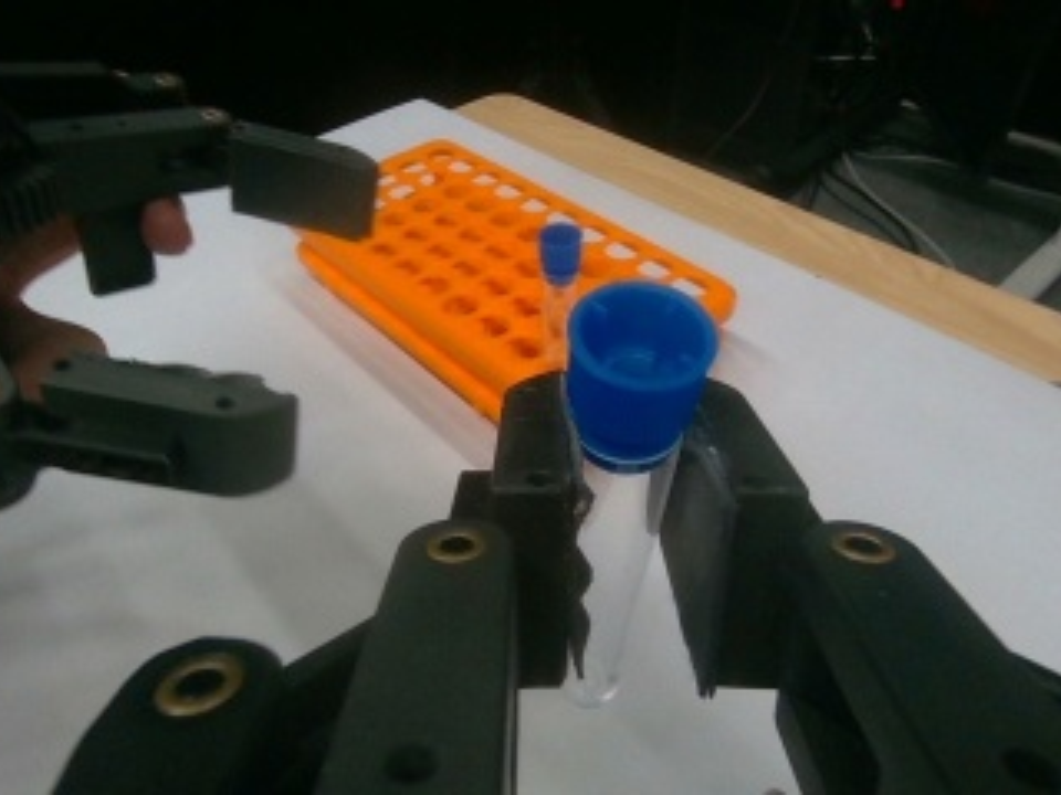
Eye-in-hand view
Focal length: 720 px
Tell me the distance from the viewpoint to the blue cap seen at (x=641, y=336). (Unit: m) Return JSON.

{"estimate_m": 0.07}

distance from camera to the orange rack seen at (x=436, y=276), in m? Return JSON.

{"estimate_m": 0.36}

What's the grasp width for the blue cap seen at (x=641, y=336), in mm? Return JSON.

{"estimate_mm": 12}

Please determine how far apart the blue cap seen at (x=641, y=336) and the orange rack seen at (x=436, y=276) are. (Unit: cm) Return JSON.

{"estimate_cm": 31}

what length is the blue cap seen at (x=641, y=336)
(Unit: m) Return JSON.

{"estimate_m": 0.02}

